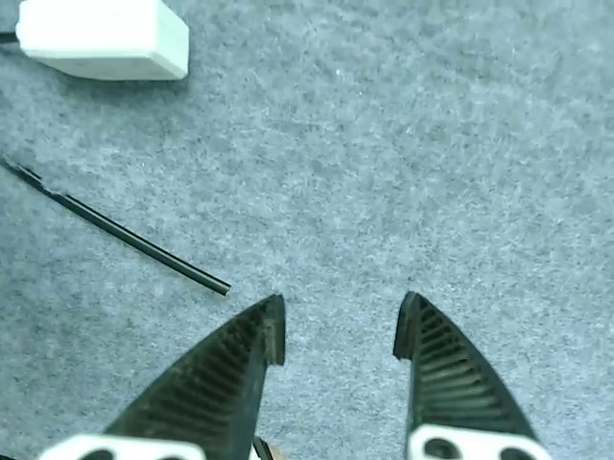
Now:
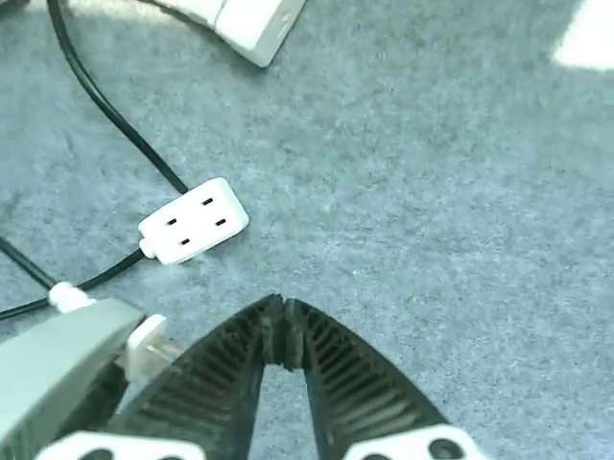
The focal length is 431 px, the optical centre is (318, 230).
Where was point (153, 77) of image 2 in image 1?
out of view
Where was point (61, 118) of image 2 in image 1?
out of view
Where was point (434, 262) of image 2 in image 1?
[448, 85]
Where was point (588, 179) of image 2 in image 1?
out of view
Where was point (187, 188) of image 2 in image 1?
out of view
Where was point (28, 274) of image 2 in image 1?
out of view
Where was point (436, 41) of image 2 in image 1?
out of view
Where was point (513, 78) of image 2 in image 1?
out of view
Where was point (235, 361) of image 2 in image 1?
on the gripper
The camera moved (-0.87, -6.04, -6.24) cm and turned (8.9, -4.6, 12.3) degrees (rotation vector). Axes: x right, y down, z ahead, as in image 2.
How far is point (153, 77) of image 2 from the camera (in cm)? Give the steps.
Same point in image 1: out of view, so can't triangulate
Depth ≈ 22.1 cm
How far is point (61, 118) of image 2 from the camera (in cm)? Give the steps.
Same point in image 1: out of view, so can't triangulate
Depth ≈ 22.5 cm
